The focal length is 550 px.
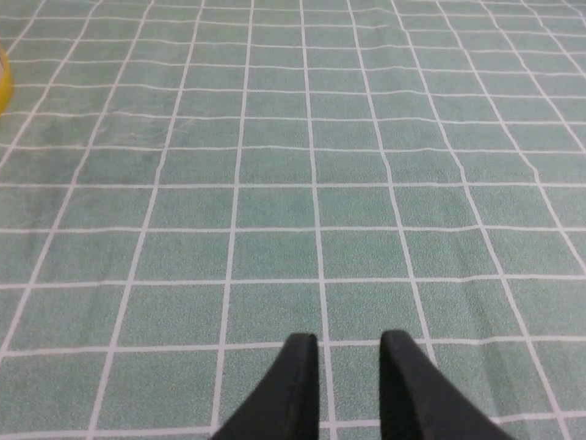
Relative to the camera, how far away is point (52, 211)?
0.326 m

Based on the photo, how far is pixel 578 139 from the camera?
386 millimetres

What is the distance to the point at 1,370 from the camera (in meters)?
0.247

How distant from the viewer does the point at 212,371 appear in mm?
245

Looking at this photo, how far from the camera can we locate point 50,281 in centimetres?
28.6

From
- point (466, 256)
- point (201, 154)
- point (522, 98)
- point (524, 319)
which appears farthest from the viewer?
point (522, 98)

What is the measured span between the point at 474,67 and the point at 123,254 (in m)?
0.333

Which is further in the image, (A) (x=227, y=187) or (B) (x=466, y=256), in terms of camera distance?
(A) (x=227, y=187)

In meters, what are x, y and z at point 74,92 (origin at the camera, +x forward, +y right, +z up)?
(0.427, -0.162, 0.095)

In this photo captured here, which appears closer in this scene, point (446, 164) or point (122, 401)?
point (122, 401)

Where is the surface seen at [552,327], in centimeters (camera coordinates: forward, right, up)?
(26.4, 12.7, -5.3)

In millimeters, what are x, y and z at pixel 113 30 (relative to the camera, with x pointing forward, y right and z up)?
(509, -159, 168)

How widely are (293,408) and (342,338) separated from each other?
178 mm

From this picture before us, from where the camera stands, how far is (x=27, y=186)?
34.3 cm

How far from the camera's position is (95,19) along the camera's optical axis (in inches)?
20.70

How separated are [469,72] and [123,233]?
31.3 centimetres

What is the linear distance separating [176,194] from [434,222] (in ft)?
0.508

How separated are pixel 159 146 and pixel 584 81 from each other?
0.346 metres

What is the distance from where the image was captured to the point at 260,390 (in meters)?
0.090

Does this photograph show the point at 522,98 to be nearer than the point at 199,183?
No

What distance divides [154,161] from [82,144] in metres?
0.053

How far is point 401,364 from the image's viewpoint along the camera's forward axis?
96mm

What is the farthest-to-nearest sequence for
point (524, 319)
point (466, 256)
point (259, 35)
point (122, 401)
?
point (259, 35)
point (466, 256)
point (524, 319)
point (122, 401)
